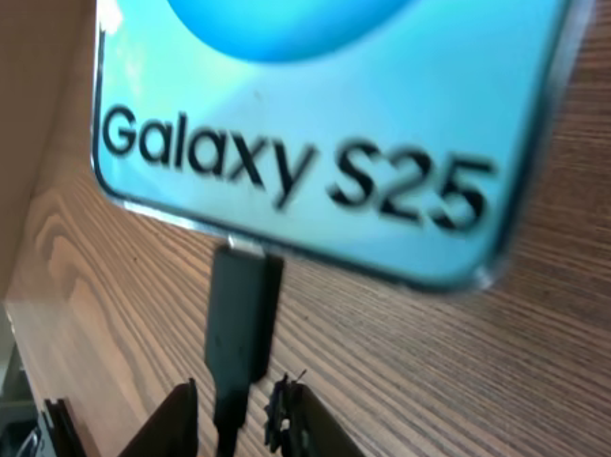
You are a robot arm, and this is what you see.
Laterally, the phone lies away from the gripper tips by 11mm to the right.
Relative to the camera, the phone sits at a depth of 58mm.
